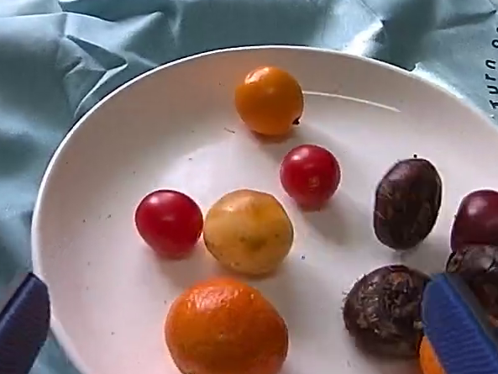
* **the red tomato at (311,175) z distance from camera (cm):** 25
* **the small yellow fruit at (245,232) span across (cm):** 4
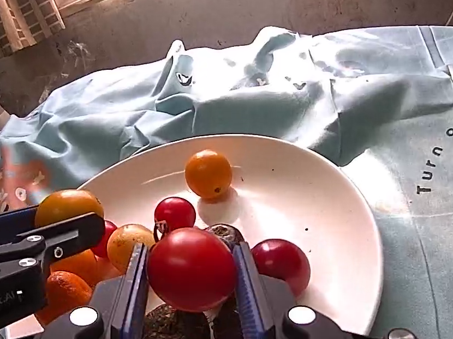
* **the red tomato at (190,266) z distance from camera (cm):** 11
* **the red tomato at (190,266) span across (cm):** 3
